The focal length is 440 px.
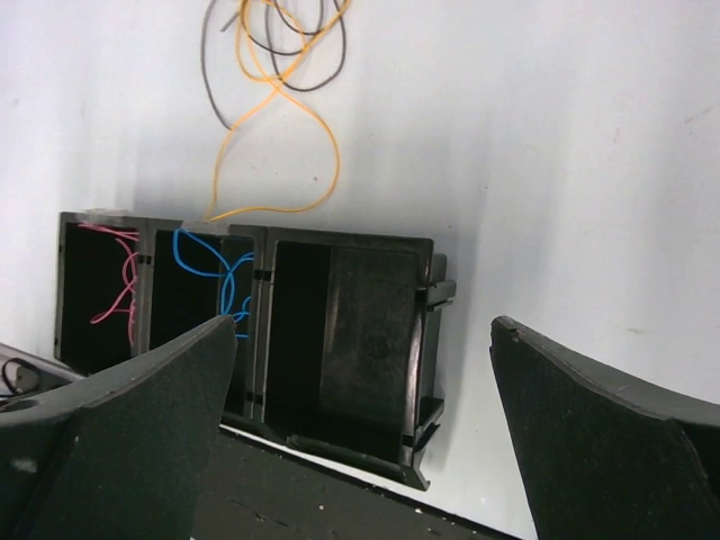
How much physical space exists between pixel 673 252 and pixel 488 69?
17.8 cm

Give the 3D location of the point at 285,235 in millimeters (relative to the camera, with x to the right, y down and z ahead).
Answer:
(-55, -26, 302)

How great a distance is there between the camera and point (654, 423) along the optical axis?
64 millimetres

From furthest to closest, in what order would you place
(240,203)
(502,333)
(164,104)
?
(164,104)
(240,203)
(502,333)

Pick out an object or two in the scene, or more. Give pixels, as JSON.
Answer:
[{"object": "orange cable", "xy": [334, 158]}]

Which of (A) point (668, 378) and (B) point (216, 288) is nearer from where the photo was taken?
(A) point (668, 378)

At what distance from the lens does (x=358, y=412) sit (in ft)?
1.199

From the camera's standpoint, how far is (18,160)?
570mm

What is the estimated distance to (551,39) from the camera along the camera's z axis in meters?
0.302

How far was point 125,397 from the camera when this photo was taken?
8.1 centimetres

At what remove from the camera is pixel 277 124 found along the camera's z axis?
39.8 cm

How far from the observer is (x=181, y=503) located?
10.5cm

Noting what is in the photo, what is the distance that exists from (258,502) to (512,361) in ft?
1.226

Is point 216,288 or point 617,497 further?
point 216,288

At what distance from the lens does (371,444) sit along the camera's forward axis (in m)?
0.333

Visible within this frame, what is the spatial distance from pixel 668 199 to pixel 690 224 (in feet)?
0.065

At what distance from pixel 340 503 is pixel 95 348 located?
0.291 metres

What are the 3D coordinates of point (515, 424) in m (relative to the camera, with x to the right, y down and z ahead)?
(0.042, 0.043, 0.123)
